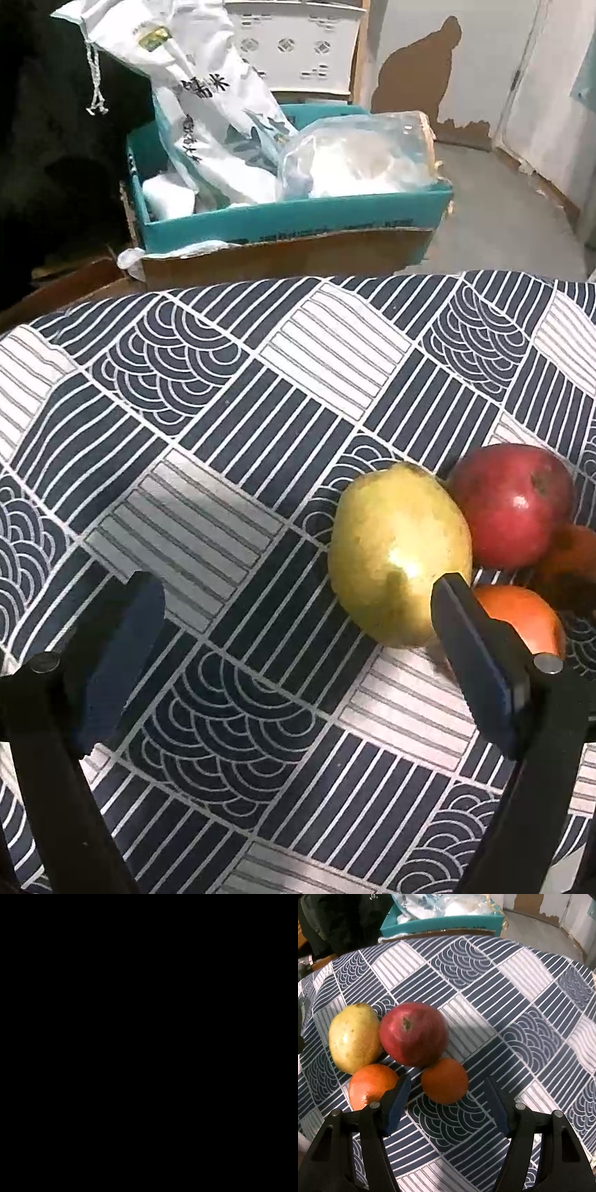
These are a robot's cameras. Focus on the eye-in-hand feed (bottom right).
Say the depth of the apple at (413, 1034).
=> 11.7 cm
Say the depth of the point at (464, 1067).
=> 16.1 cm
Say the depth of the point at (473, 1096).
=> 15.0 cm
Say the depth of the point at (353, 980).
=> 20.0 cm
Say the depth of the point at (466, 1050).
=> 16.6 cm
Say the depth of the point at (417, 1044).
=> 11.8 cm
